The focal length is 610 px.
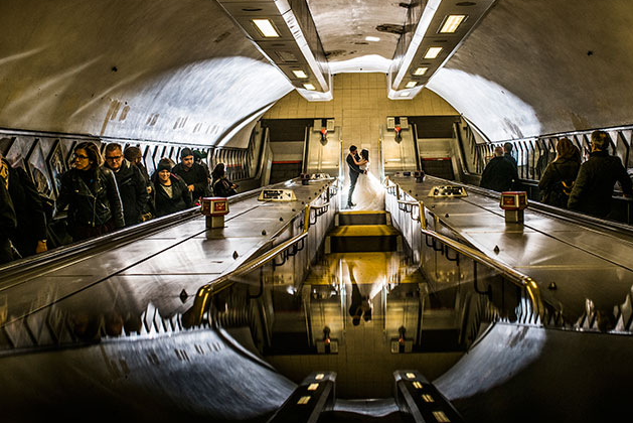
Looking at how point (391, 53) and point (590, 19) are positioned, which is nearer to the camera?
point (590, 19)

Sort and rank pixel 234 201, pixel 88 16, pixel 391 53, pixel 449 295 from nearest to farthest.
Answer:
1. pixel 449 295
2. pixel 88 16
3. pixel 234 201
4. pixel 391 53

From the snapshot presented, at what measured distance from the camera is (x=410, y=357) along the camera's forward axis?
2.58 metres

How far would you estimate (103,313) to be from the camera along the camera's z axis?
10.2 ft

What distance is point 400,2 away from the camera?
9.88 metres

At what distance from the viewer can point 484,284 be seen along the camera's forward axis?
12.9 ft

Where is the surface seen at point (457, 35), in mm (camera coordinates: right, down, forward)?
(2110, -2627, 8823)

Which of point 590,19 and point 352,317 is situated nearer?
point 352,317

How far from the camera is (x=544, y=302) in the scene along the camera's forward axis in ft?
10.3

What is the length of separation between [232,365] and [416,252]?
634cm

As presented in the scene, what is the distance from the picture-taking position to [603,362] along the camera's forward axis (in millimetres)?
2233

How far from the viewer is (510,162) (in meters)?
10.3

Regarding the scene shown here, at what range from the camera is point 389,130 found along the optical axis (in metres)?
23.5

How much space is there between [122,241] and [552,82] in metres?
7.48

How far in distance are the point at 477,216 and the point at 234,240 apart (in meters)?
2.97

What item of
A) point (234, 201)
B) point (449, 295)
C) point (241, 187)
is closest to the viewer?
point (449, 295)

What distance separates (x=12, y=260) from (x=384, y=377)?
3181 millimetres

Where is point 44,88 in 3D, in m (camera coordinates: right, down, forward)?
(-3.10, -1.42, 7.14)

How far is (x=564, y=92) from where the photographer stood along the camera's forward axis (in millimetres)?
9813

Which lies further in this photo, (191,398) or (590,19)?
(590,19)

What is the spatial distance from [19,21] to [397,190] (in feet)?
25.4

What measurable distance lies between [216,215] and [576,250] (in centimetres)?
350

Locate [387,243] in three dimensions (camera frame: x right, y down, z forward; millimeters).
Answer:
(1455, 633, 12292)
